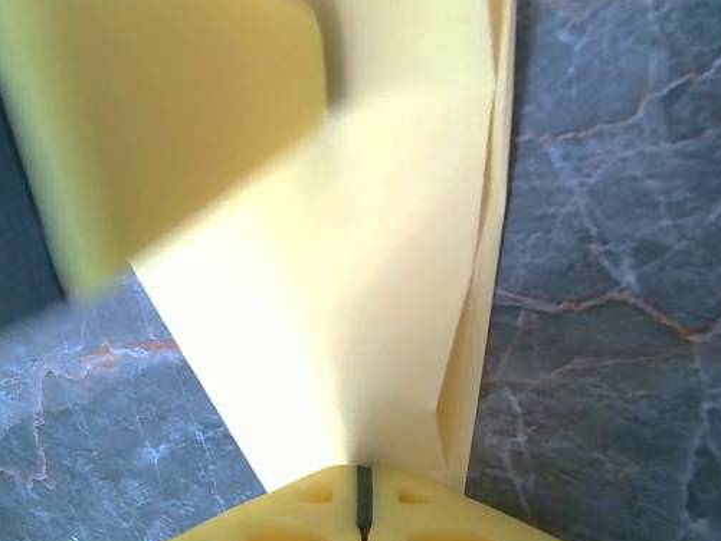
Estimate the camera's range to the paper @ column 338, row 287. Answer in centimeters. 8.5 cm
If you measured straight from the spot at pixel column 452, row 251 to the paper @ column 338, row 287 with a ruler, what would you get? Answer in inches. 0.8 in
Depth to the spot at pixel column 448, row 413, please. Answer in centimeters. 8.0 cm
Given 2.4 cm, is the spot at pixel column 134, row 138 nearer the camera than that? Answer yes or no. no
